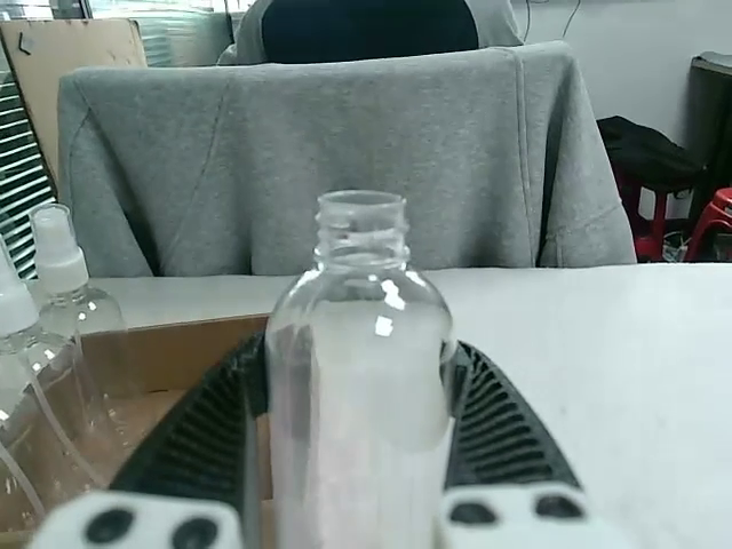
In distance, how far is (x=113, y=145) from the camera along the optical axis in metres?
0.467

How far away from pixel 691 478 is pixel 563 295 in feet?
0.667

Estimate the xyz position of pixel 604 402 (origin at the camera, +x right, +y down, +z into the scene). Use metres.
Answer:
(0.158, 0.088, 0.360)

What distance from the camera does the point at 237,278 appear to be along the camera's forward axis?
20.79 inches

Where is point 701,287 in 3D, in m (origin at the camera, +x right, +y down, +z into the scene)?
(0.297, 0.012, 0.474)

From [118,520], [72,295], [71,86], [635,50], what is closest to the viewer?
[118,520]

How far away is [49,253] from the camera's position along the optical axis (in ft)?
0.848

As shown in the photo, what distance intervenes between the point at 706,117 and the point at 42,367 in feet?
7.922

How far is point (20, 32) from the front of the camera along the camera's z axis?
0.914m

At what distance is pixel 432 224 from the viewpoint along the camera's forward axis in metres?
0.482

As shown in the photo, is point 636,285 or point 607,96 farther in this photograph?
point 607,96

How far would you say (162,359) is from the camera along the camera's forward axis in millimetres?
340

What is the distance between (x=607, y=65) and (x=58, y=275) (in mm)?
2174

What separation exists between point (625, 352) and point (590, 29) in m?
1.908

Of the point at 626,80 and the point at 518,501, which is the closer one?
the point at 518,501

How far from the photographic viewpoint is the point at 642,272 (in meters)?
0.496

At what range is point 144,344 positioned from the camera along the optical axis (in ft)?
1.091
